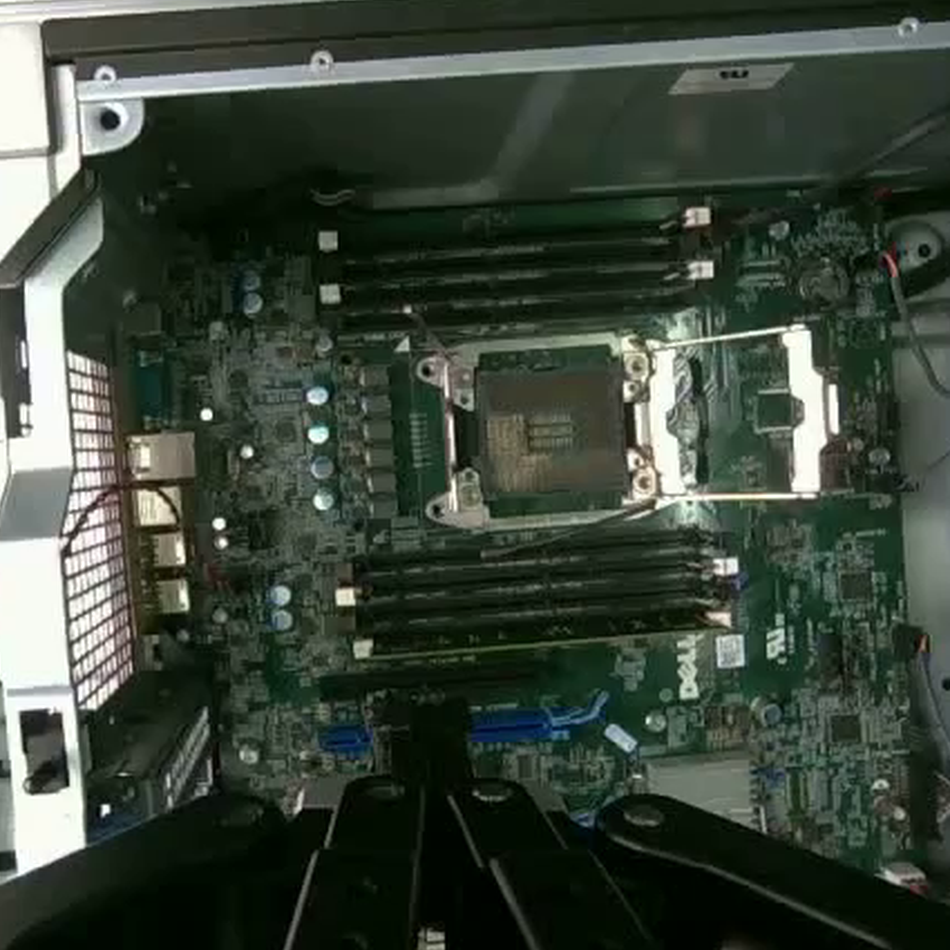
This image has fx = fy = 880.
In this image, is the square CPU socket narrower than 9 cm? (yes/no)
yes

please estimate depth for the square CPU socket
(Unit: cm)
~35.3 cm

